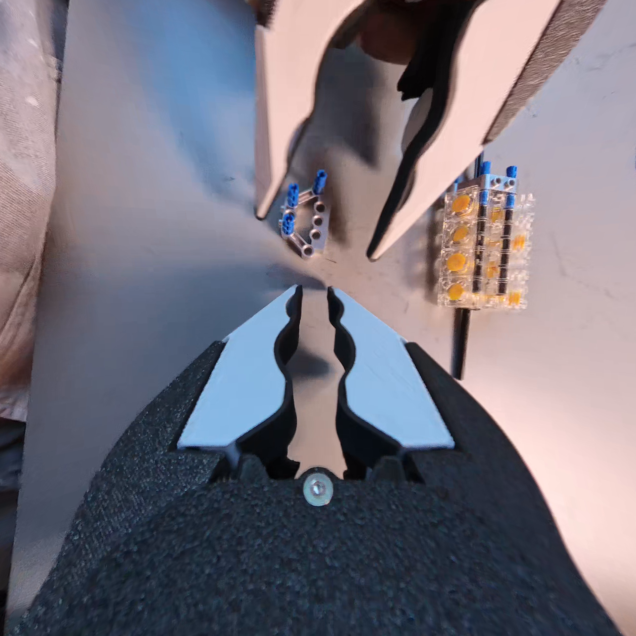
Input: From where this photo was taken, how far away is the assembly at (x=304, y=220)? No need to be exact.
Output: 157 millimetres.
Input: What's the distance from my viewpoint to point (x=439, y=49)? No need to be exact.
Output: 100 millimetres.
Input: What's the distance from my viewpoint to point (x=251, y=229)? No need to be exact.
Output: 154 millimetres.
